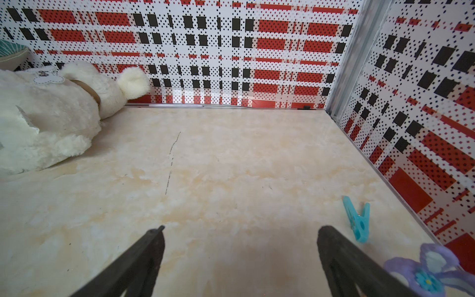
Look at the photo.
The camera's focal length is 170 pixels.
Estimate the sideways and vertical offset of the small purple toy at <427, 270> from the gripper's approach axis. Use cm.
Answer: It's 14.9 centimetres right and 5.7 centimetres down.
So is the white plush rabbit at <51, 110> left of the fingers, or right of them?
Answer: Easy: left.
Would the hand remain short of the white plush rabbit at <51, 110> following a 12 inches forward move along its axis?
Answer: No
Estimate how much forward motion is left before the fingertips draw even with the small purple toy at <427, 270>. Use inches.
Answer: Something like 0.7 inches.
